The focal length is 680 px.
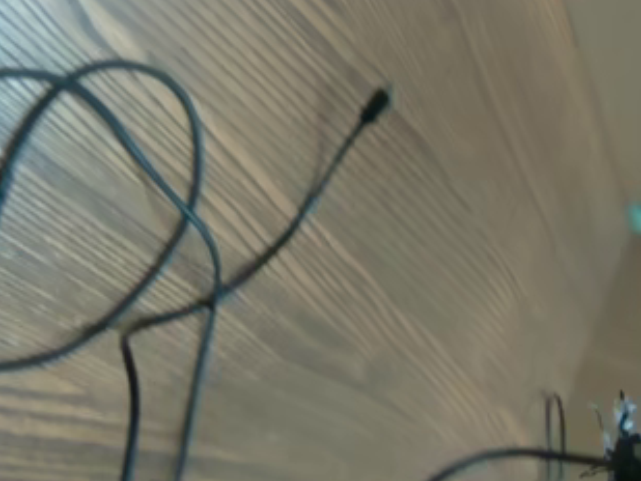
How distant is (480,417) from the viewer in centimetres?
76.2

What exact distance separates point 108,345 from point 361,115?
237mm

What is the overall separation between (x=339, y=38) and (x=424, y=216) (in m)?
0.19

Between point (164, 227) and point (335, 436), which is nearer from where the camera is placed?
point (164, 227)

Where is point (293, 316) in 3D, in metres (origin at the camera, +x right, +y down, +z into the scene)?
(-0.019, 0.052, 0.470)

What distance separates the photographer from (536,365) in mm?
861

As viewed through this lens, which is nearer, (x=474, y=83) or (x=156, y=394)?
(x=156, y=394)

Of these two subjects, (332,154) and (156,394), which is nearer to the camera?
(156,394)

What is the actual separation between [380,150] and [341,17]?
0.352 ft

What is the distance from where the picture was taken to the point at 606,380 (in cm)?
98.6

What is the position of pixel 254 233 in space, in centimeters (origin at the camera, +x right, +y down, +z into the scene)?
(-4.2, -0.5, 42.2)

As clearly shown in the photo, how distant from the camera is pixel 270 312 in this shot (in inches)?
17.70

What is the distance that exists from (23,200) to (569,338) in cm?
81.1

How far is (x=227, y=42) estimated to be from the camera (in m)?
0.37

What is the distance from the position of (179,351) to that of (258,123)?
0.14 m

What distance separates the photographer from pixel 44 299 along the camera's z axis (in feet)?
1.05

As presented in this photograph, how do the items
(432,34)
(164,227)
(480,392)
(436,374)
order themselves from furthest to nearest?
(480,392) → (436,374) → (432,34) → (164,227)

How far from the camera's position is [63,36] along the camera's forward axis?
298 mm

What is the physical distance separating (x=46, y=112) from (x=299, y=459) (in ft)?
1.08

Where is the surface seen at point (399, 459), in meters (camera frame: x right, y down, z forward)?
(0.072, 0.204, 0.636)

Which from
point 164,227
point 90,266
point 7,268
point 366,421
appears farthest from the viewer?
point 366,421

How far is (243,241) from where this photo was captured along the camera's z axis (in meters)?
0.42

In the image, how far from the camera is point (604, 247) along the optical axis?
0.97 metres
